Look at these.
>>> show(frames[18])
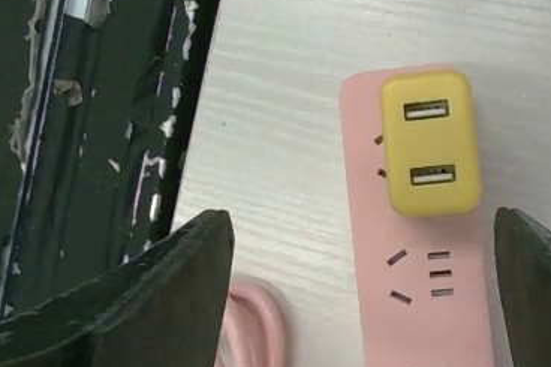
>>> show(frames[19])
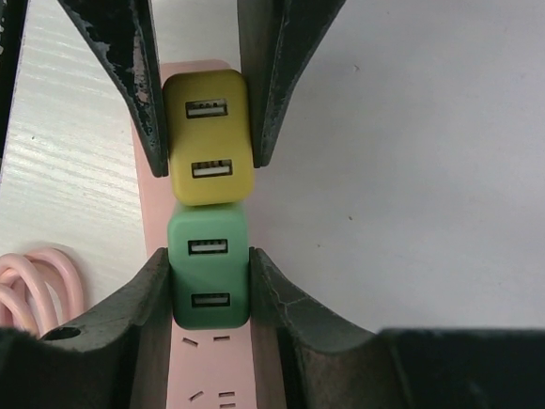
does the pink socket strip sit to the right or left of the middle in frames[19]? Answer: Left.
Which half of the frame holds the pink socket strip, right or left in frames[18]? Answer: Right.
